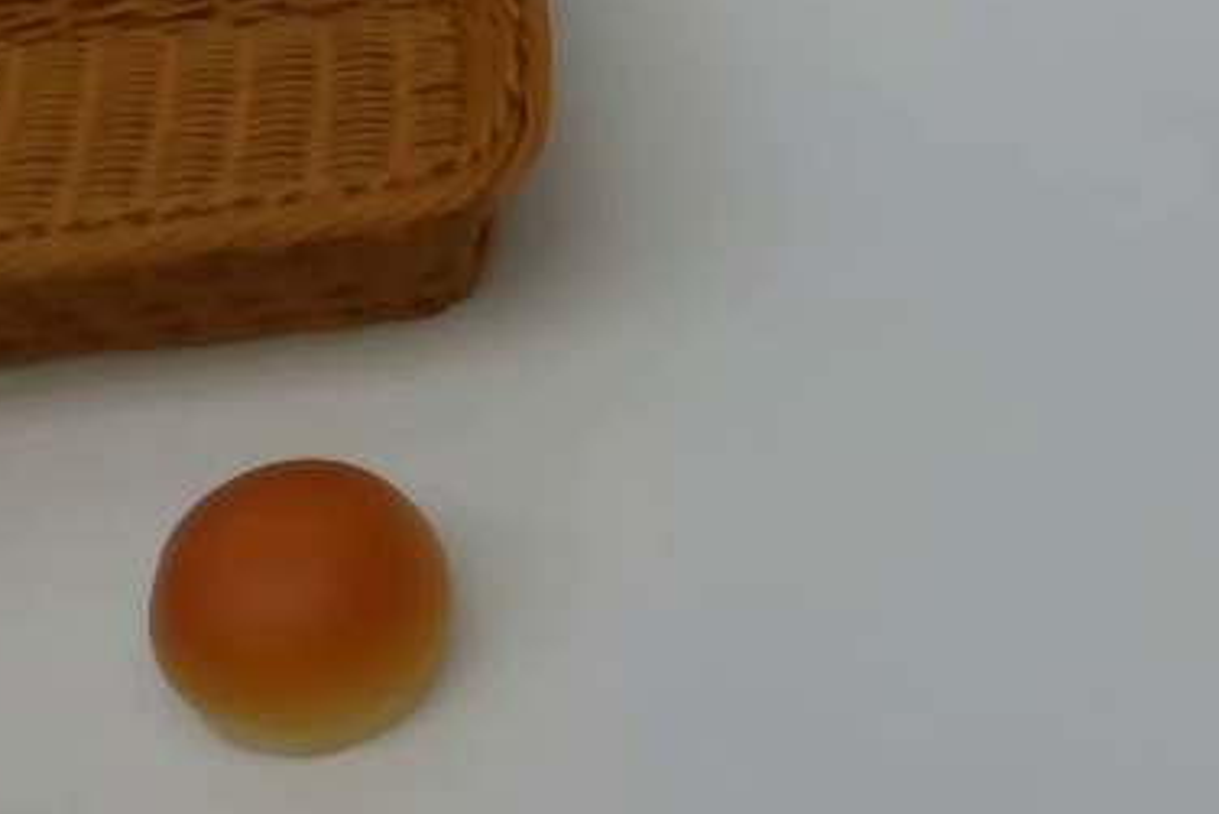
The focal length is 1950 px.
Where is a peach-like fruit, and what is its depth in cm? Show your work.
Position in the image: (303, 608)
Endpoints: (150, 608), (452, 608)
Size in pixels = 452 − 150 = 302 px
True size ≈ 6.6 cm
Depth = focal length × true size / size in pixels = 1950 × 6.6 / 302 = 42.6 cm
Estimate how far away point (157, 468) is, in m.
0.512
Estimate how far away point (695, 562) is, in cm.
47.6
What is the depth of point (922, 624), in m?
0.458
